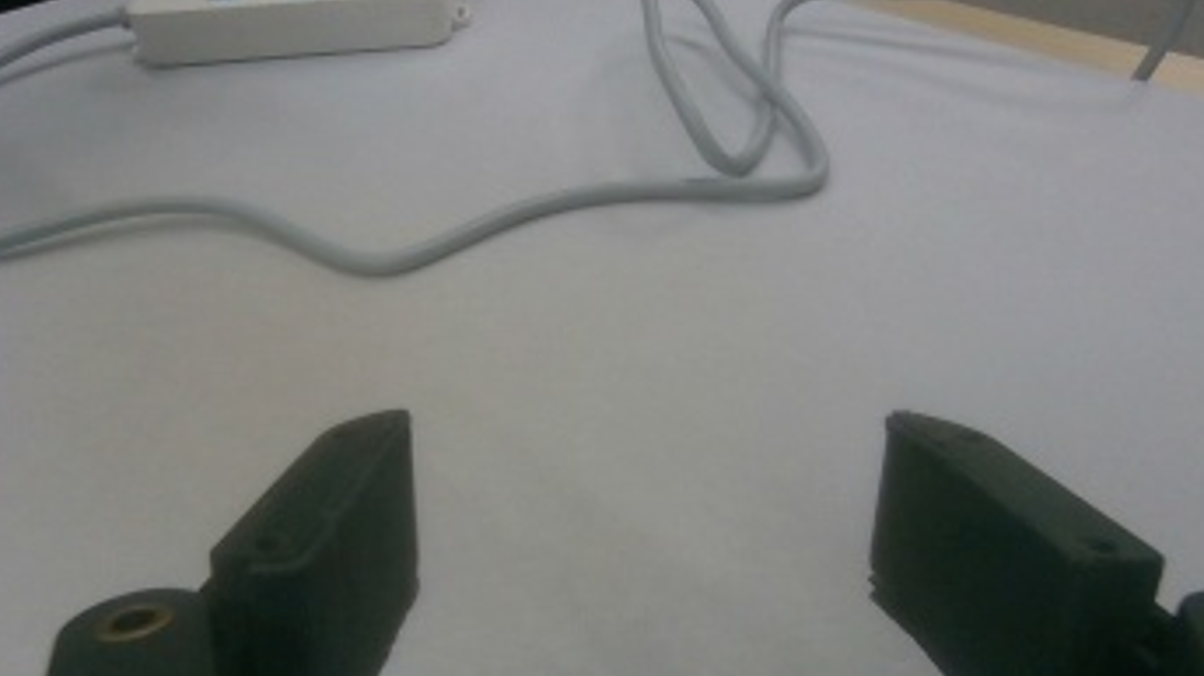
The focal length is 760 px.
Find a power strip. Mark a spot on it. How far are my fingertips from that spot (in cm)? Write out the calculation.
Where the fingertips would meet: pixel (639, 453), depth: about 11.2 cm
Power strip: pixel (197, 26), depth: about 39.1 cm
Forward = object depth - fingertip depth = 39.1 - 11.2 = 27.9 cm
Right of the fingertips: about -20.7 cm
Down from the fingertips: about -20.5 cm
Total distance = sqrt(forward^2 + right^2 + down^2) = sqrt(27.9^2 + (-20.7)^2 + (-20.5)^2) = 40.3 cm
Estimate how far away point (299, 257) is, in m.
0.276
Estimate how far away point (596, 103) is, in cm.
34.0
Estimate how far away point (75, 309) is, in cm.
26.2
